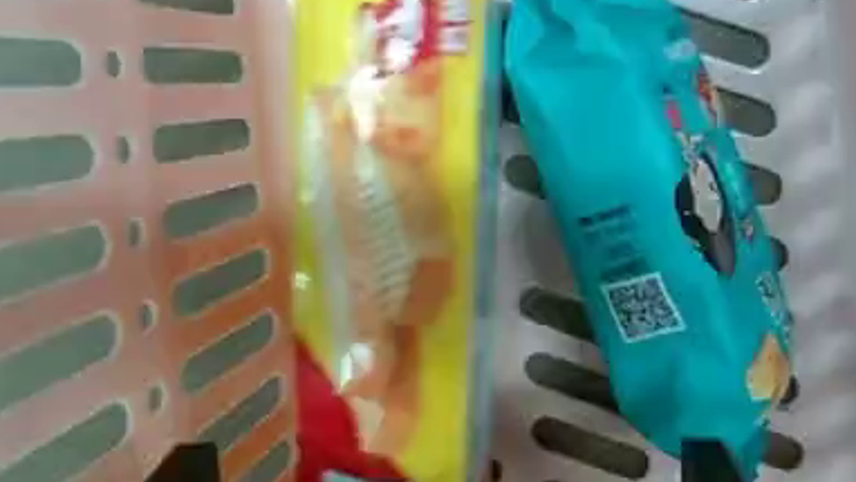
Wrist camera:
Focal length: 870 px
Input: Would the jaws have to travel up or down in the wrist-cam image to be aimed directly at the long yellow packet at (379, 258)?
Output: up
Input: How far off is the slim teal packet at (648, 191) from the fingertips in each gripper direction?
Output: 3.9 centimeters to the right; 4.2 centimeters up; 3.4 centimeters forward
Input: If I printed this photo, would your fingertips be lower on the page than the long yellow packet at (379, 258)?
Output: yep
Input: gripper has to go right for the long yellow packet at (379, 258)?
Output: nope
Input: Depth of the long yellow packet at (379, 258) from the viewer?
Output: 14.1 centimeters
